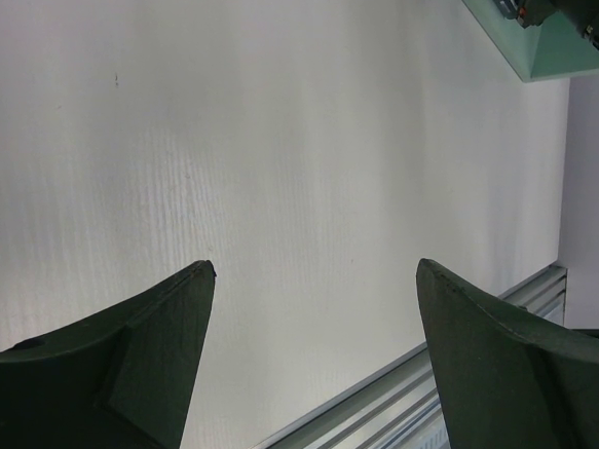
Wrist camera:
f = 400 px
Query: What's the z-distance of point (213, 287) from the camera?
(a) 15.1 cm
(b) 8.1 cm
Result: (a)
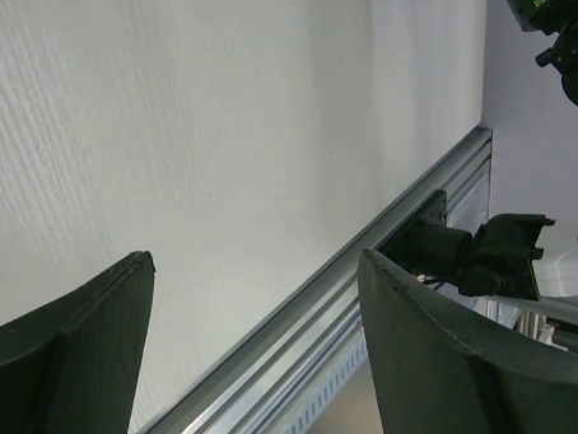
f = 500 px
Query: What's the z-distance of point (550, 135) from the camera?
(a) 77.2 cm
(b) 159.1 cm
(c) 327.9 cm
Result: (a)
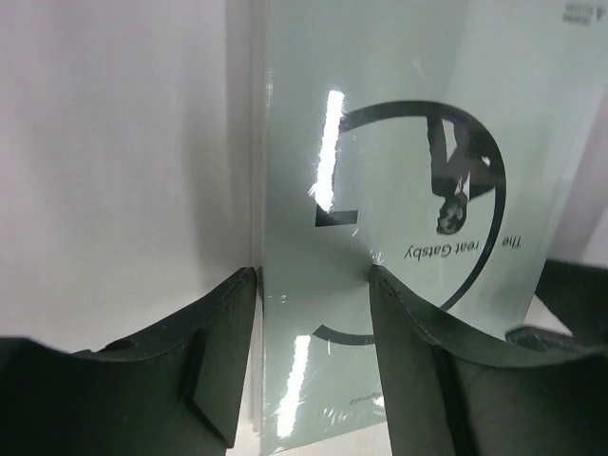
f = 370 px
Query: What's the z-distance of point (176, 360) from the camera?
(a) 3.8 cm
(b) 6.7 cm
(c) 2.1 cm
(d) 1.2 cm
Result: (b)
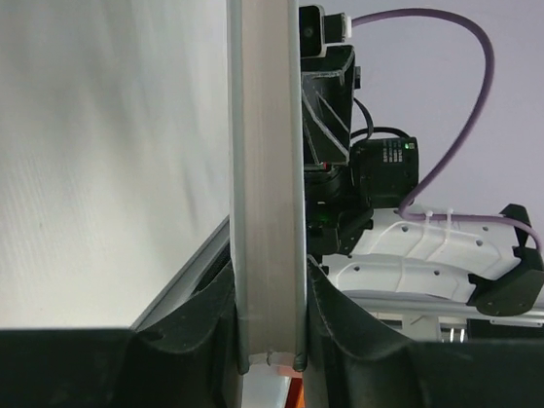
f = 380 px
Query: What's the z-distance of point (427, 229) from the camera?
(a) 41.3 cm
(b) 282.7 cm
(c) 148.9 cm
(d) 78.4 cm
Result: (a)
